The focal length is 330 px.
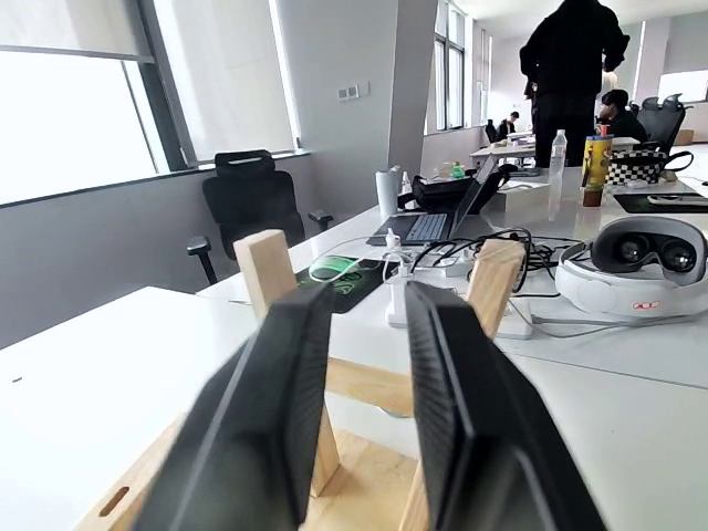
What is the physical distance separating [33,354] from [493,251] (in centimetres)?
78.2

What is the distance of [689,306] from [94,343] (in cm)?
95.0

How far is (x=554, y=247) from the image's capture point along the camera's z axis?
2.636 ft

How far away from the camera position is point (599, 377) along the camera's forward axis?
15.70 inches

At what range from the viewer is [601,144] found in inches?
45.40

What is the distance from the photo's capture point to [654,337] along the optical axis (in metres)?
0.452

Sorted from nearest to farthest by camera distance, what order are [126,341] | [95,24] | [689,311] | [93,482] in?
[93,482], [689,311], [126,341], [95,24]

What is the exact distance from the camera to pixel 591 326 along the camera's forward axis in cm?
49.3

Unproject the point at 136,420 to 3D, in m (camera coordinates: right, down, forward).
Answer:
(-0.279, 0.175, 0.418)

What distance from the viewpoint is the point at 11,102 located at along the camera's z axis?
1341 millimetres

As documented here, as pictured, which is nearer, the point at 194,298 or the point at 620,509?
the point at 620,509

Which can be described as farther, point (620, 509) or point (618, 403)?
point (618, 403)

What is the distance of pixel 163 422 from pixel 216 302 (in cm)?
33.7

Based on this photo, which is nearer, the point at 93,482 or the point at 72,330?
the point at 93,482

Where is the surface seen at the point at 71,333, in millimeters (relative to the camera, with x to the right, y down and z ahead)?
(-561, 104, 650)

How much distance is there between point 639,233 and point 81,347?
103.1 cm

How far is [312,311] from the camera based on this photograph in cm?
7.6

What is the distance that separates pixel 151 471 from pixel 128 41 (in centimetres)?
215.7

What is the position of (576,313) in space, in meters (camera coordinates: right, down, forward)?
(0.338, 0.053, 0.527)

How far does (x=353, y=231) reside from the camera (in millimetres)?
1154

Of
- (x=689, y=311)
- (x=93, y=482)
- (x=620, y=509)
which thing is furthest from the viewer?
(x=689, y=311)

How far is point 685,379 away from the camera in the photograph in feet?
1.237

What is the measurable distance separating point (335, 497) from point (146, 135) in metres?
2.143
